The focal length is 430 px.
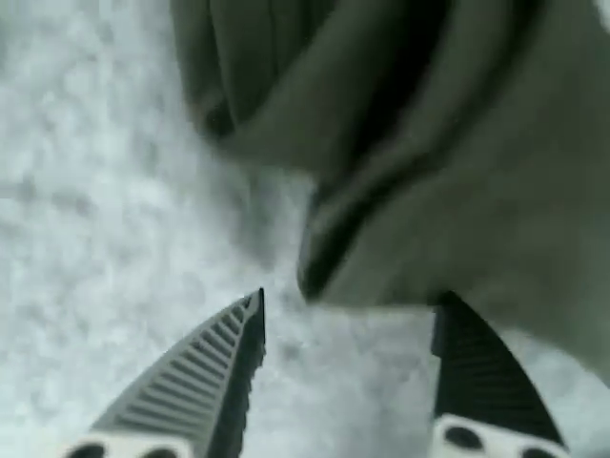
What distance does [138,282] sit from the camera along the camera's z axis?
0.149 meters

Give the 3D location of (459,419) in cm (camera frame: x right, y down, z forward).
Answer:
(2.9, 3.4, 7.8)

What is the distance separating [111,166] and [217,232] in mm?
36

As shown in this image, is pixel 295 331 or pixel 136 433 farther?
pixel 295 331

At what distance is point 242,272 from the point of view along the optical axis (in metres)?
0.146

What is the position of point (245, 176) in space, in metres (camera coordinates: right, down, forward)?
(-0.014, -0.014, 0.122)

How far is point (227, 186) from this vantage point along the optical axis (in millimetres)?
124

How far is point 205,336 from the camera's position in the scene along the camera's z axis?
0.105 m

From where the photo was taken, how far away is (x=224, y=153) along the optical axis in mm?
117

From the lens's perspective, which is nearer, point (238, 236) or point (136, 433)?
point (136, 433)

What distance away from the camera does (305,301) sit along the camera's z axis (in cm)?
15.1

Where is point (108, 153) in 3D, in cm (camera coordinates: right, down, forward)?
(-5.0, -2.0, 11.7)

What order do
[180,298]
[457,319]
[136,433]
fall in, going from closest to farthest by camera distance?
[136,433] < [457,319] < [180,298]

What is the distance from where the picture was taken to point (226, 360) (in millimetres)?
97

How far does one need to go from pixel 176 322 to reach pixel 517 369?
0.379 feet

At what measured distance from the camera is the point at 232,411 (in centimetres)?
9.1

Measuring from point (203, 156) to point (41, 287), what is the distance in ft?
0.265

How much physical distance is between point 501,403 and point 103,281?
4.93 inches

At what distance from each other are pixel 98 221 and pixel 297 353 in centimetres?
9.1

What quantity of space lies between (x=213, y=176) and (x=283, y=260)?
0.122 ft

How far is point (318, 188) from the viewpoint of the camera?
0.122 m

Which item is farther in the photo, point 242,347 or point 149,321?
point 149,321

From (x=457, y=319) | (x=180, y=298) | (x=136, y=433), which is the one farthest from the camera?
(x=180, y=298)
